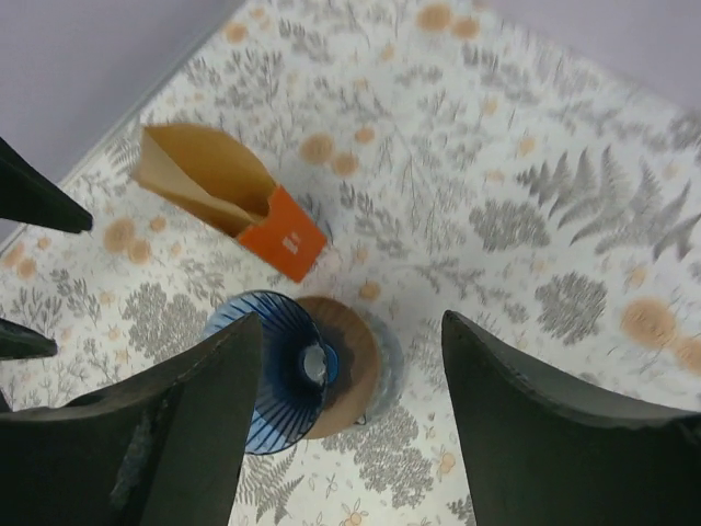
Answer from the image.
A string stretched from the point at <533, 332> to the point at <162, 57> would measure 61.5 cm.
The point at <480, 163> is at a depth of 42.5 cm.
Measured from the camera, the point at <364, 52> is 49.7 cm away.
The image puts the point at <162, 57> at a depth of 61.5 cm.
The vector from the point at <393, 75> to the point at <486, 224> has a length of 20.5 cm.
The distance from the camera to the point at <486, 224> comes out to 40.7 cm.
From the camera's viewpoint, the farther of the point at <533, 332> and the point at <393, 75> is the point at <393, 75>.
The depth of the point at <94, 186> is 55.1 cm.
